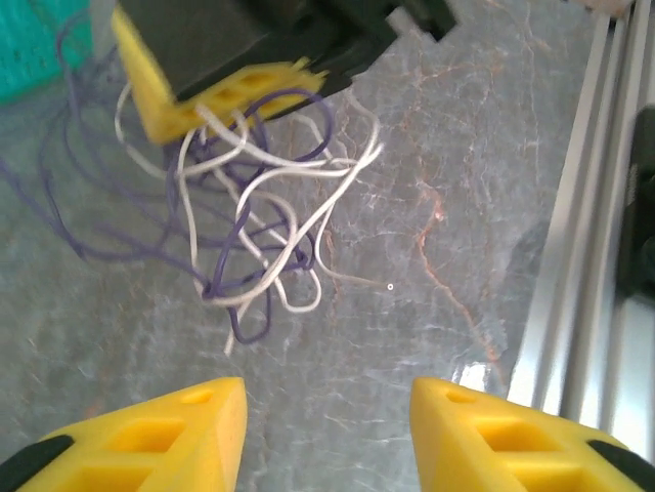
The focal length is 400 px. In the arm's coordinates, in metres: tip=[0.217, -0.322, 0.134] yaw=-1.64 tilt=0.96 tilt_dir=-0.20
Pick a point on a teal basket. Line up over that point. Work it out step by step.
Teal basket: at (31, 23)
Going straight down, the gripper lands at: (284, 433)
Offset right in the picture ≈ -0.161 m
Offset up in the picture ≈ 0.210 m
Picture right, in the arm's axes = (cos(yaw), sin(yaw)) = (cos(-1.64), sin(-1.64)) = (-0.069, -0.998)
Picture up, in the arm's axes = (-sin(yaw), cos(yaw)) = (0.998, -0.069)
Move = offset right × picture right + offset up × picture up = -0.161 × (-0.069, -0.998) + 0.210 × (0.998, -0.069) = (0.221, 0.146) m
New position = tip + move = (0.217, -0.322) + (0.221, 0.146) = (0.438, -0.176) m
Distance to move = √(0.221² + 0.146²) = 0.265 m
Lined up to begin with (within 0.02 m)? 0.265 ≥ 0.02, so no
